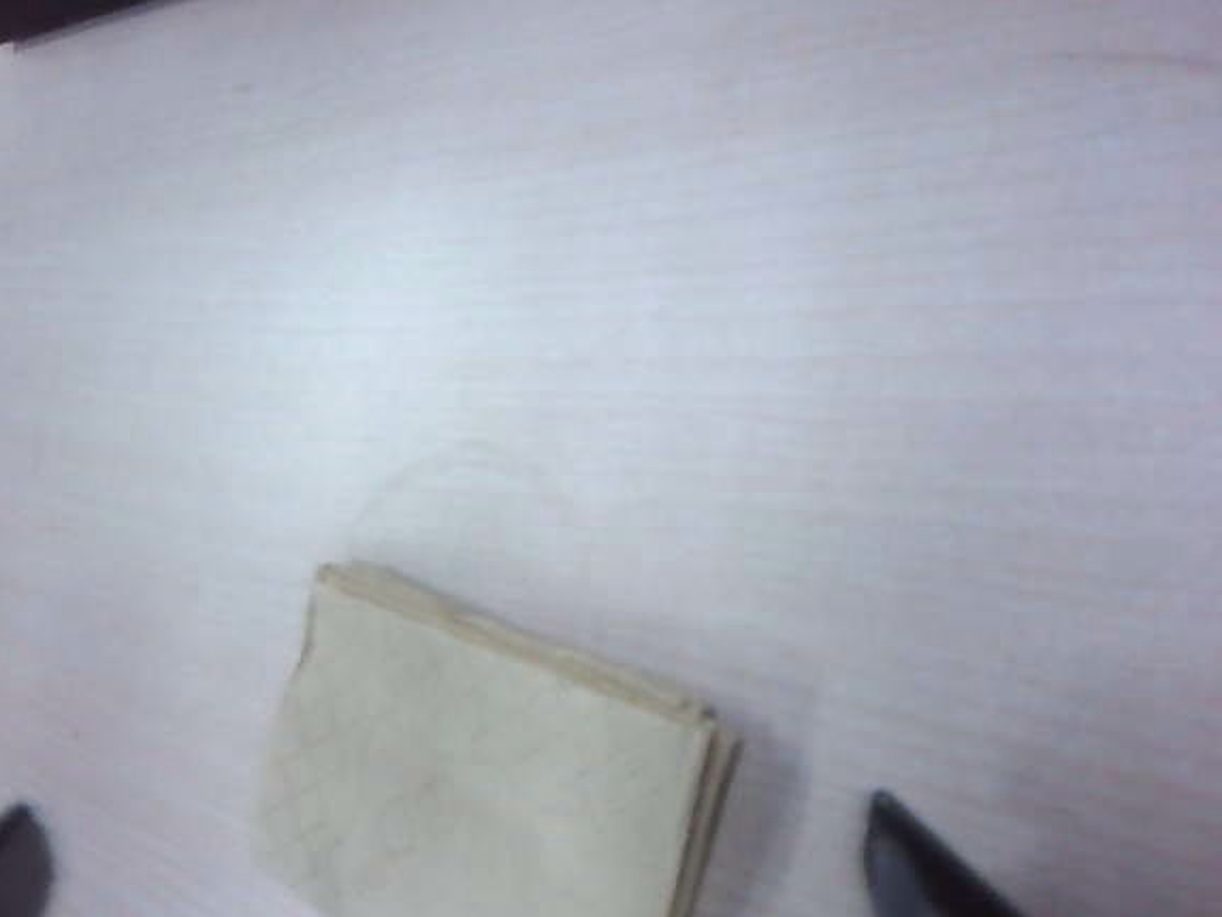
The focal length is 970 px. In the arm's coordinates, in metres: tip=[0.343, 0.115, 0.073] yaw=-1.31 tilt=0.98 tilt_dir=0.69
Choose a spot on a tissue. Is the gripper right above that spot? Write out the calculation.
Tissue: at (500, 785)
Where the gripper would land: (632, 802)
Gap right in the picture ≈ -0.021 m
Gap up in the picture ≈ 0.002 m
Picture right, in the arm's axes = (cos(yaw), sin(yaw)) = (cos(-1.31), sin(-1.31)) = (0.258, -0.966)
Picture up, in the arm's axes = (-sin(yaw), cos(yaw)) = (0.966, 0.258)
Move = gap right · picture right + gap up · picture up = -0.021 · (0.258, -0.966) + 0.002 · (0.966, 0.258) = (-0.003, 0.021) m
New position = tip + move = (0.343, 0.115) + (-0.003, 0.021) = (0.340, 0.136) m
Length of the move = √((-0.003)² + 0.021²) = 0.021 m
Lined up (within 0.02 m)? 0.021 ≥ 0.02, so no
